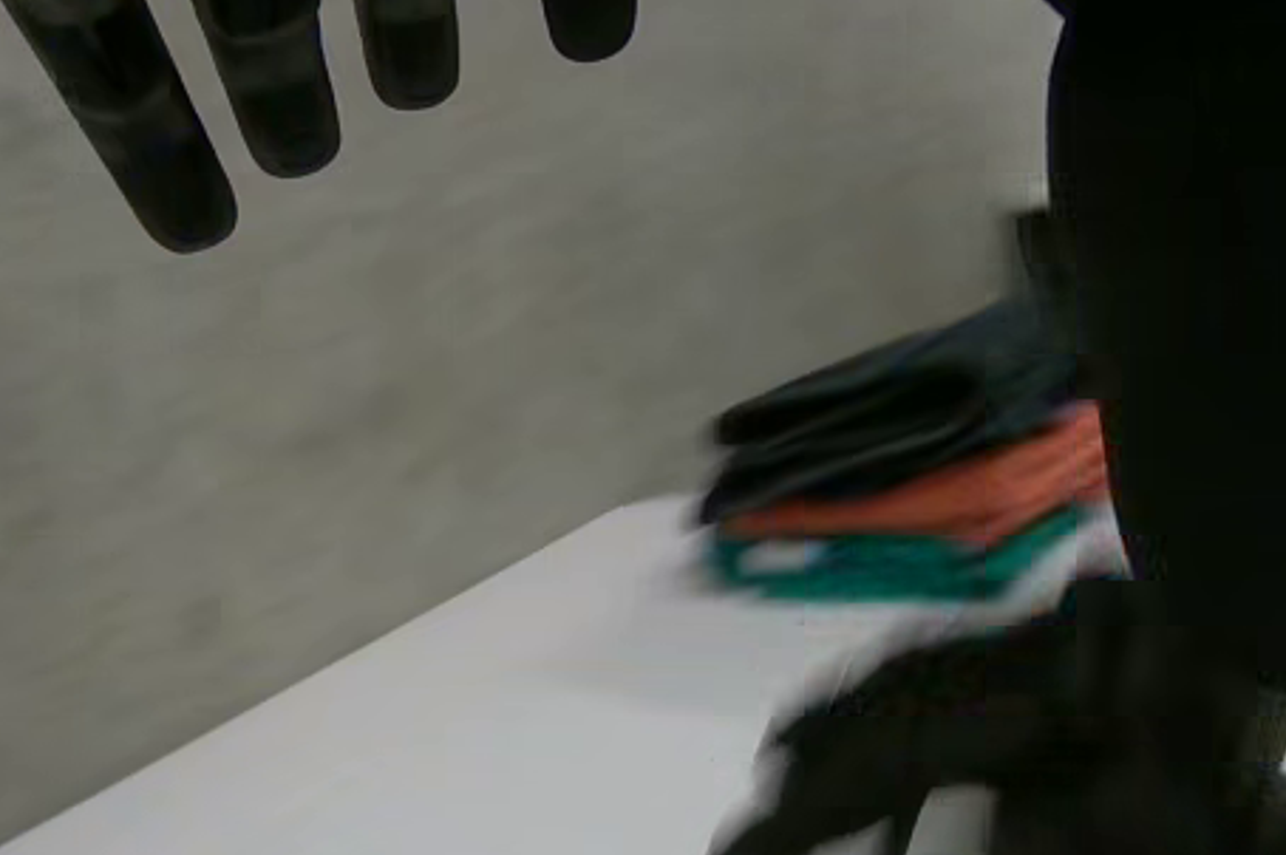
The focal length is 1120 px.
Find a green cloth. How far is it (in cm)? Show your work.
Pixel: (871, 567)
Endpoints: (721, 575), (1043, 552)
Size in pixels = √((1043 − 721)² + (575 − 552)²) = 323 px
True size ≈ 20.6 cm
Distance from the camera = focal length × true size / size in pixels = 1120 × 20.6 / 323 = 71.4 cm
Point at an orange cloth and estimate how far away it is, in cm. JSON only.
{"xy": [978, 502], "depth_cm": 62.8}
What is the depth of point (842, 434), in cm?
65.3
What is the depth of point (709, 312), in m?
1.158
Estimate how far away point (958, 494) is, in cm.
63.5
